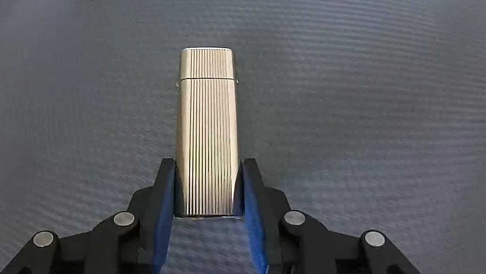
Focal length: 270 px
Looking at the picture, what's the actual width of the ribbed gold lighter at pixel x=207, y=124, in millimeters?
Approx. 28 mm
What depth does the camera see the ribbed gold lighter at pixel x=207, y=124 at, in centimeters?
Approx. 12.7 cm
